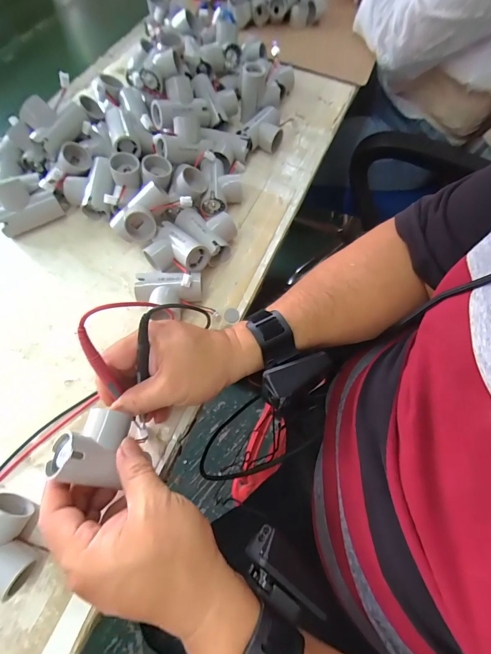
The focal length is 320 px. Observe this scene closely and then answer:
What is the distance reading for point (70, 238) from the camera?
1.346 ft

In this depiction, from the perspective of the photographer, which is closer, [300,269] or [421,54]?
[421,54]

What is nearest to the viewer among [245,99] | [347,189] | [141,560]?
[141,560]

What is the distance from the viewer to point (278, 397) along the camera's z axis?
0.27 meters

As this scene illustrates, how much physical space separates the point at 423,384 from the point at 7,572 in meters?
0.35

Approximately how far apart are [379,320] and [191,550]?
254 mm

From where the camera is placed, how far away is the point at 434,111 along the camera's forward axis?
71.6 cm

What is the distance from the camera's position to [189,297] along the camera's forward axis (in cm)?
36.6

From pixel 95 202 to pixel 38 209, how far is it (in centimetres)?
6.9

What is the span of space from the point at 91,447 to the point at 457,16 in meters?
0.77

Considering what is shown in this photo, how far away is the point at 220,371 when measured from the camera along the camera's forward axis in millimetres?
280

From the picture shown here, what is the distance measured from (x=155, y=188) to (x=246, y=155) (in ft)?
0.54

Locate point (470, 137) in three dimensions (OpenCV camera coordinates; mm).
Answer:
(474, -398, 673)

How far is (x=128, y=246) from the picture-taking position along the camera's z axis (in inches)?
16.33

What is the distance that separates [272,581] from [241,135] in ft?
1.69

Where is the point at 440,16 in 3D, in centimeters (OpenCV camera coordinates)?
(30.8, -49.2, 50.6)

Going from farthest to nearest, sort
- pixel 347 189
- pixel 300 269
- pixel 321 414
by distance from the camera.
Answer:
1. pixel 300 269
2. pixel 347 189
3. pixel 321 414

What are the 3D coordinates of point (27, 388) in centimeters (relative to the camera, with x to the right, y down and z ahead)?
(-22.7, 6.4, 33.1)

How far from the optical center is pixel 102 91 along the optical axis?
456 mm

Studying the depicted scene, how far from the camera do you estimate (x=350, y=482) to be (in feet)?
0.86

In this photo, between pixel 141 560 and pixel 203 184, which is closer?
pixel 141 560

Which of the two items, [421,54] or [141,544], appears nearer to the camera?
[141,544]

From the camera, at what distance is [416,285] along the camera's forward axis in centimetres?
31.2
